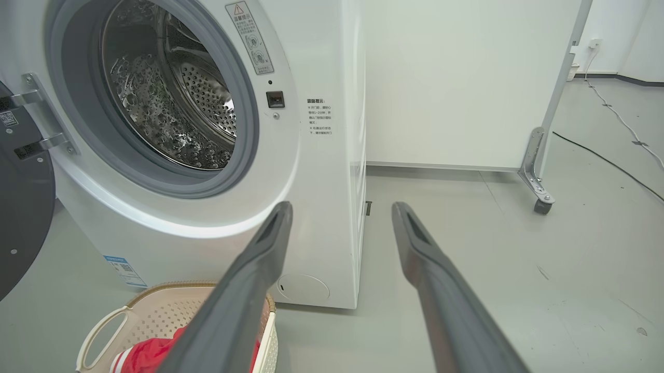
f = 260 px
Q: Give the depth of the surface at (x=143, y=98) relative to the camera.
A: 58.7 cm
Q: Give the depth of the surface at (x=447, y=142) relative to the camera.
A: 88.0 cm
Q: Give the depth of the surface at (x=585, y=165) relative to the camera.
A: 101.7 cm
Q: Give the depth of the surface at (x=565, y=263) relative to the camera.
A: 62.3 cm
